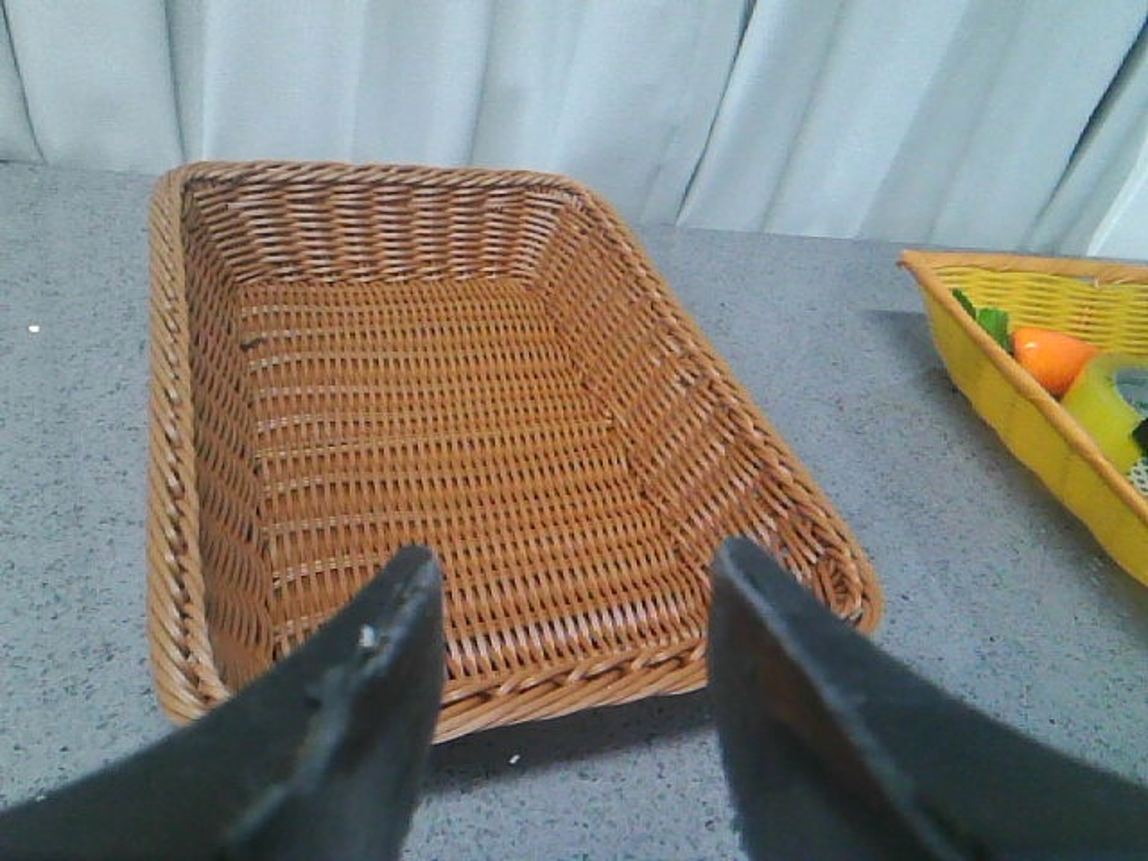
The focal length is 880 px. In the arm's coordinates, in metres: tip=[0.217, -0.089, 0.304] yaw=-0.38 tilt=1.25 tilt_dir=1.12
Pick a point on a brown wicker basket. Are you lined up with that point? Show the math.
Brown wicker basket: at (483, 693)
Where the gripper would land if it went straight down: below the image
Error right in the image ≈ 0.006 m
Error up in the image ≈ 0.071 m
Image right, in the arm's axes = (cos(yaw), sin(yaw)) = (cos(-0.38), sin(-0.38)) = (0.929, -0.371)
Image up, in the arm's axes = (-sin(yaw), cos(yaw)) = (0.371, 0.929)
Move = error right × image right + error up × image up = 0.006 × (0.929, -0.371) + 0.071 × (0.371, 0.929) = (0.032, 0.064) m
New position = tip + move = (0.217, -0.089) + (0.032, 0.064) = (0.249, -0.025) m
Length of the move = √(0.032² + 0.064²) = 0.072 m
Lined up (within 0.02 m)? 0.072 ≥ 0.02, so no
